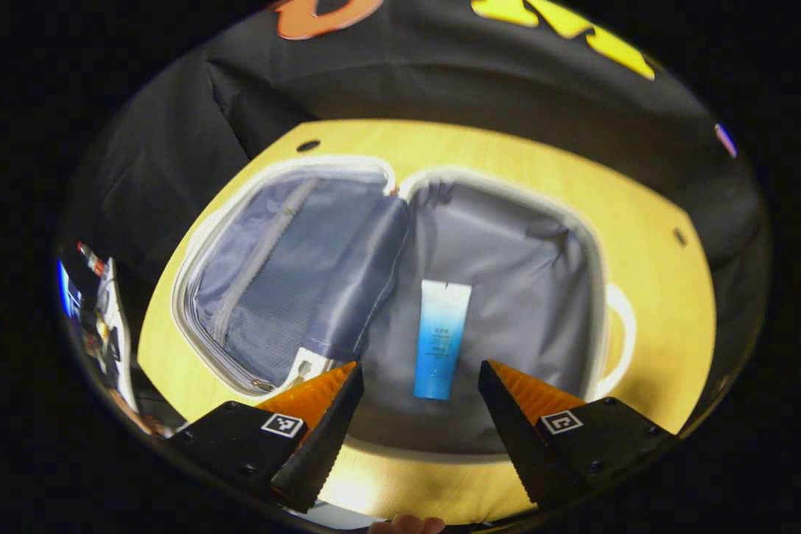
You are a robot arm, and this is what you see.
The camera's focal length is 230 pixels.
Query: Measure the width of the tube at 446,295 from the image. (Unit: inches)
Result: 1.5 in
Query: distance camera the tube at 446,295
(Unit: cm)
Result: 22.1 cm
